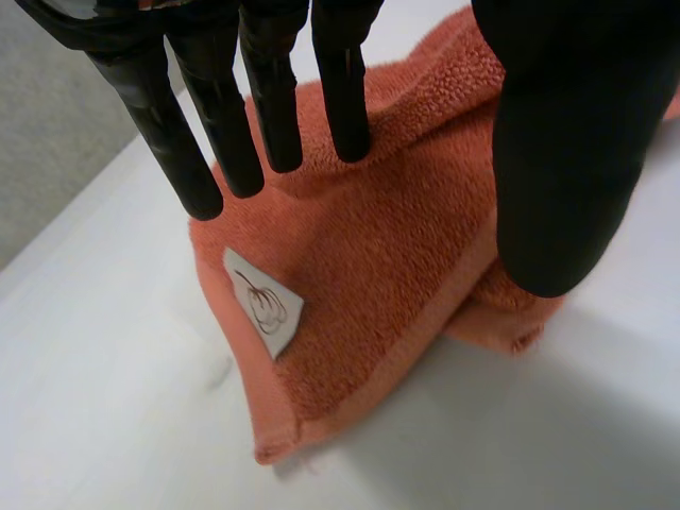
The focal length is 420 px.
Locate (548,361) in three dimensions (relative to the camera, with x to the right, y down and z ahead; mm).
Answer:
(68, 34, 135)

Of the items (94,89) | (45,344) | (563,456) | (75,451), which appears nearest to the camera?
(563,456)

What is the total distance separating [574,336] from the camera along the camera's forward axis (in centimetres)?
13.6

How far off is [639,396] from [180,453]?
0.589 ft

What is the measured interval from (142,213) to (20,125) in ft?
1.099

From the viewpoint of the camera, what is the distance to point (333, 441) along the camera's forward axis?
0.503ft

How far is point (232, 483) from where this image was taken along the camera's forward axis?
164mm

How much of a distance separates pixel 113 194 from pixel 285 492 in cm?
46.4

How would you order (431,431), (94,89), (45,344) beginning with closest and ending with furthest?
(431,431)
(45,344)
(94,89)

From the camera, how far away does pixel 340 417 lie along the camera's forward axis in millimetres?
139

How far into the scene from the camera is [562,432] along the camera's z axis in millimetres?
122

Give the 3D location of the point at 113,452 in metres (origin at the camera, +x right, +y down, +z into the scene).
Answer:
(-0.116, 0.099, 0.211)

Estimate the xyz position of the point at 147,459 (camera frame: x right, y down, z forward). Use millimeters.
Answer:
(-92, 95, 195)

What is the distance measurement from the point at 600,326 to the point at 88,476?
0.794 feet

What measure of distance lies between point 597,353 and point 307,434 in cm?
9.9

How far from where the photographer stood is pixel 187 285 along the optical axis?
268 millimetres

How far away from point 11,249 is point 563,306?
28.79 inches

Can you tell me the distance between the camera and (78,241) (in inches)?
18.22

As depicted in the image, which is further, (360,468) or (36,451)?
(36,451)

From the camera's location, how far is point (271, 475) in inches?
6.24

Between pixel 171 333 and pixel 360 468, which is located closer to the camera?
pixel 360 468

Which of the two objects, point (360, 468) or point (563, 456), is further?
point (360, 468)

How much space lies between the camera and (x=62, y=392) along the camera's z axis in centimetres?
27.3
